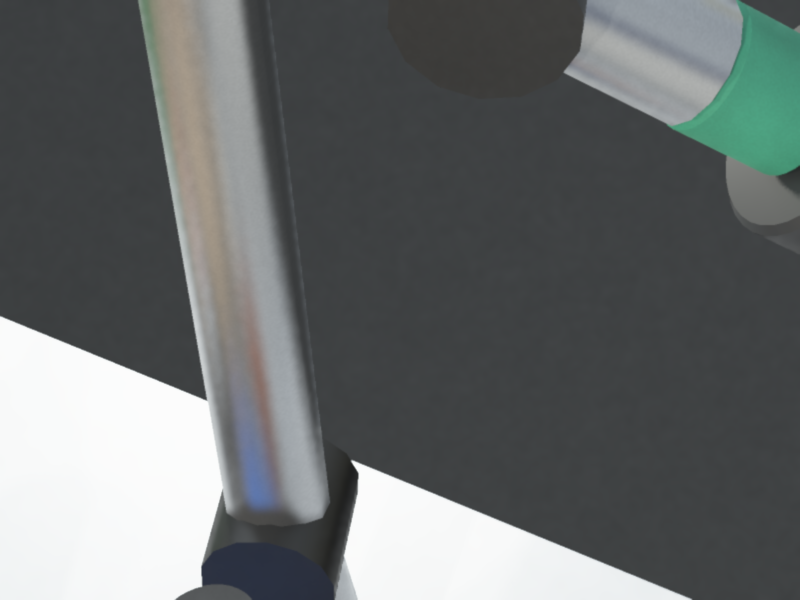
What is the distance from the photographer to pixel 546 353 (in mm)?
2128

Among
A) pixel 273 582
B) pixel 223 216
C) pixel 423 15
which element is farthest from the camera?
pixel 273 582

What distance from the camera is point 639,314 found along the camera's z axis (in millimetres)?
2143

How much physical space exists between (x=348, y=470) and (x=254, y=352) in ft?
0.388

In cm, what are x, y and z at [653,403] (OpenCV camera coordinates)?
(23.6, 9.7, 205.5)

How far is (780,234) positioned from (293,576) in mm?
277

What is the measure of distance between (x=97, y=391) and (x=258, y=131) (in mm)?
460

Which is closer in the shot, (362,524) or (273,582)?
(273,582)

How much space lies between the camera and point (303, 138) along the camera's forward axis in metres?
2.439

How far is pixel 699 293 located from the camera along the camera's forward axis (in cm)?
214.9

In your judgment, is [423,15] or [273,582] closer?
[423,15]

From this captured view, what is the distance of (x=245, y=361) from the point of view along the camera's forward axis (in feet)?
2.523

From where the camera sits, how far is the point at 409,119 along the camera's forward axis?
7.968 ft

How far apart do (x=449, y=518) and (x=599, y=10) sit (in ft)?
1.550

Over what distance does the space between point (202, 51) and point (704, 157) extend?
1664mm

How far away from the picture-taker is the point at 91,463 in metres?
1.100

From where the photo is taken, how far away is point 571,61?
0.588 meters

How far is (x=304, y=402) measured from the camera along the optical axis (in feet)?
2.613

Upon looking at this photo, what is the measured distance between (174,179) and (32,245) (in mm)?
1700

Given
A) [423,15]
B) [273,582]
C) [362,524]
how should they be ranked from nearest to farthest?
[423,15], [273,582], [362,524]

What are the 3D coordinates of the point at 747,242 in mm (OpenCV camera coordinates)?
(345, -57, 2189)

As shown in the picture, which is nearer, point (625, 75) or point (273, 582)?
point (625, 75)

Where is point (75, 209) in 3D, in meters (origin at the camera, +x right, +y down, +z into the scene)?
(-0.357, -0.099, 2.422)
